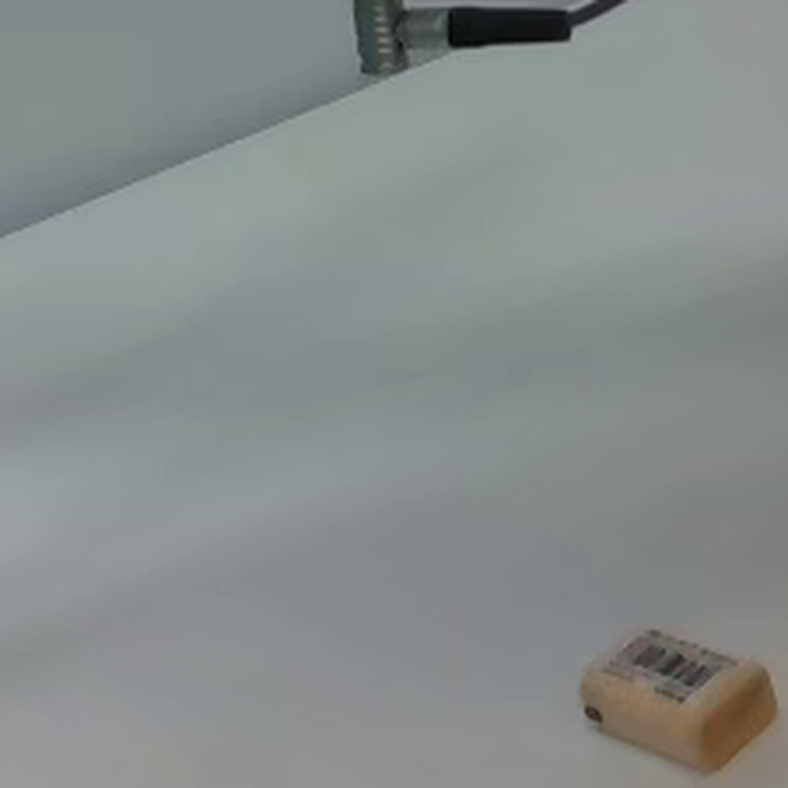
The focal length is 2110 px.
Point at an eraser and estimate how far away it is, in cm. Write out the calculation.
Location: (677, 695)
Opposite edges: (588, 670), (766, 731)
Size in pixels = sqrt((766 - 588)**2 + (731 - 670)**2) = 188 px
True size ~ 3.6 cm
Depth = focal length * true size / size in pixels = 2110 * 3.6 / 188 = 40.4 cm
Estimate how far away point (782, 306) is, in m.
0.58
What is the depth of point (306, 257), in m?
0.73
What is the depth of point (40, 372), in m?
0.70
